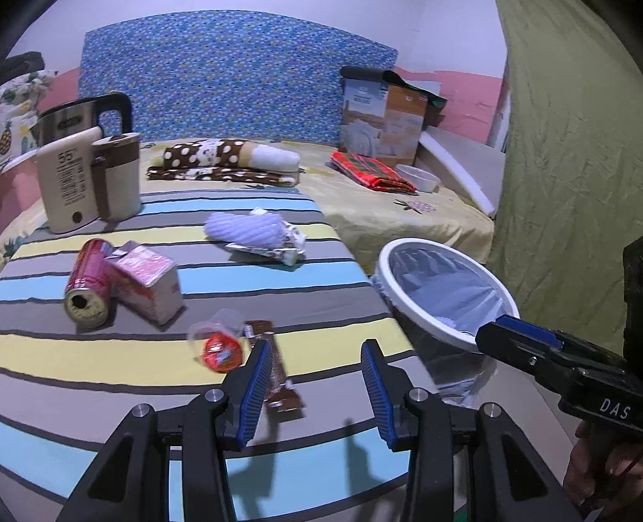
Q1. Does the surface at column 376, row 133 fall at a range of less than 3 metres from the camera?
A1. yes

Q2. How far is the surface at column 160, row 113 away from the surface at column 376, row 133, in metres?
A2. Approximately 1.169 metres.

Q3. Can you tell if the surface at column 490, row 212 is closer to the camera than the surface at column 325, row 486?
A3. no

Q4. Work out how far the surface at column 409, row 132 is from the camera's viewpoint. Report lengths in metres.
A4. 1.226 metres, roughly.

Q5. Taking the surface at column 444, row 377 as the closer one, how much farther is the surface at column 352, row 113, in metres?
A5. About 1.026 metres further away.

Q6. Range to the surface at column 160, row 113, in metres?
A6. Depth: 1.030 metres.

